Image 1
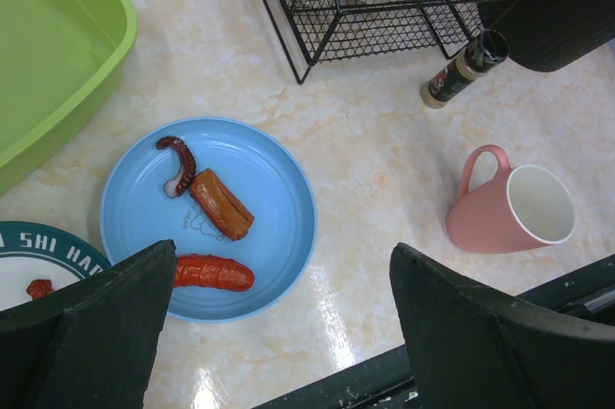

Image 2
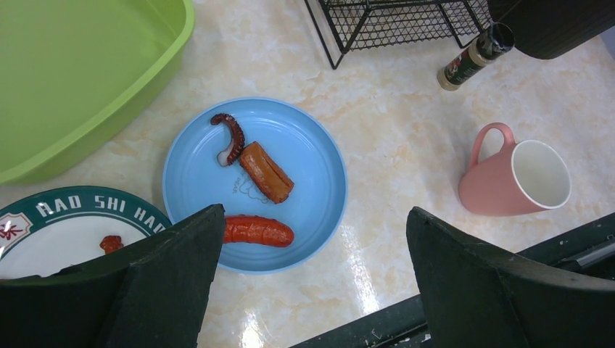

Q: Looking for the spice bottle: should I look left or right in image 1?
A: right
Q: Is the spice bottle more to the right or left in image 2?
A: right
